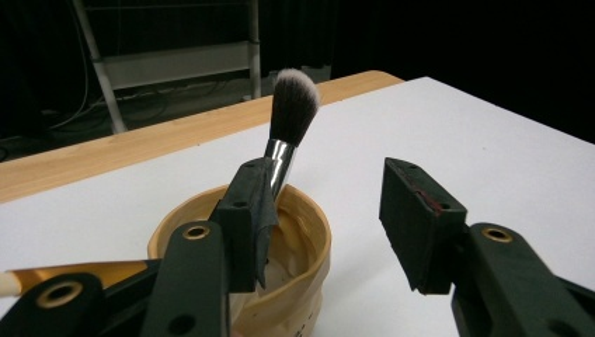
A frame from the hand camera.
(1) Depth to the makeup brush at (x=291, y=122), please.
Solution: Around 13.5 centimetres
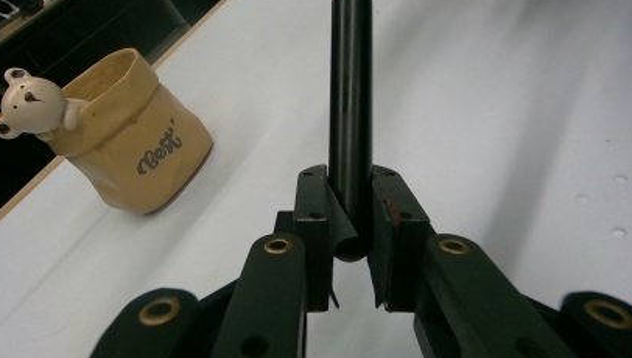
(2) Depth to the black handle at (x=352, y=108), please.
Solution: Around 9.8 centimetres
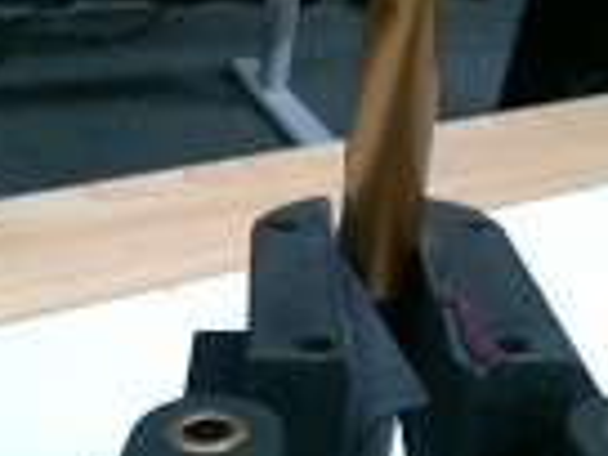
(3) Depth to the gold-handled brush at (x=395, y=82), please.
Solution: Around 9.2 centimetres
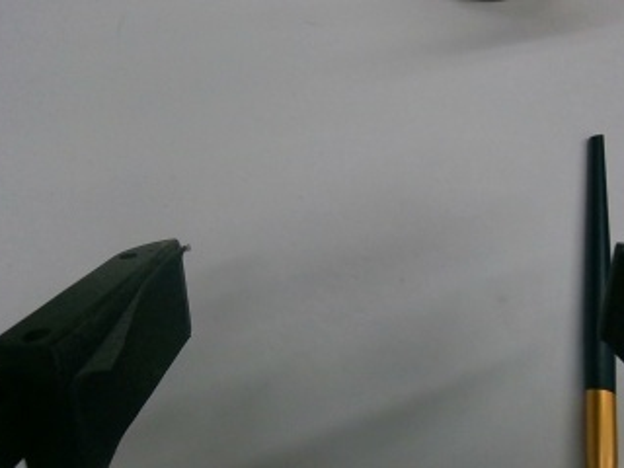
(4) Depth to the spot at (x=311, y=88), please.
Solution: Around 17.5 centimetres
